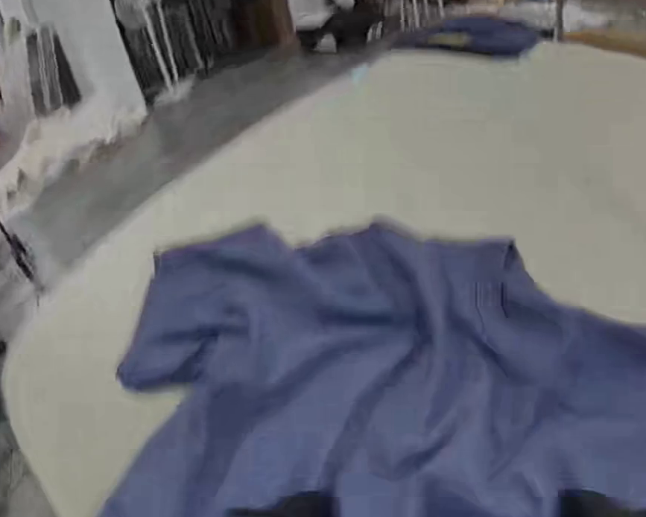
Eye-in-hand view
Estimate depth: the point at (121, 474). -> 24.6 cm from the camera.
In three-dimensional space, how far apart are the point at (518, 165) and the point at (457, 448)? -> Close to 30.0 cm.
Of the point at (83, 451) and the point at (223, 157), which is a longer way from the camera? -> The point at (223, 157), by depth.
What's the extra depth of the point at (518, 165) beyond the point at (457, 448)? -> Around 19.0 cm deeper.
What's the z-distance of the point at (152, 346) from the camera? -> I'd estimate 31.3 cm.
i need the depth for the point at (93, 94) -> It's about 294.5 cm away.
